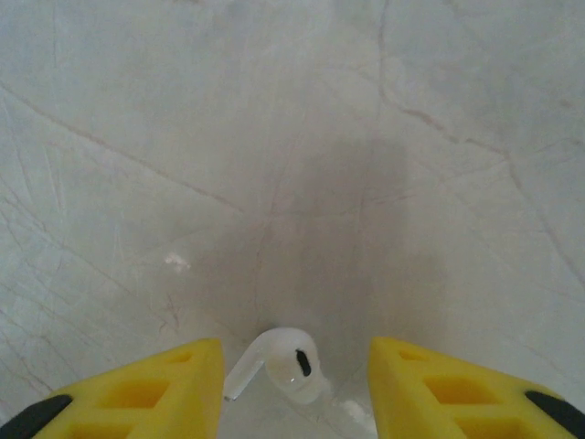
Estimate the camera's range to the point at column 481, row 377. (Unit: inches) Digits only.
2.7

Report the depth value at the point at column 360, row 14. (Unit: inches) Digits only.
3.6

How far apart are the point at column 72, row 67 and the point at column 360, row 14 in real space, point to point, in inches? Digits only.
3.4

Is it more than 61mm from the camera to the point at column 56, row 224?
yes

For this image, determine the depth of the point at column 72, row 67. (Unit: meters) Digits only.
0.108

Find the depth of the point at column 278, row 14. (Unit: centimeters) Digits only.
9.6

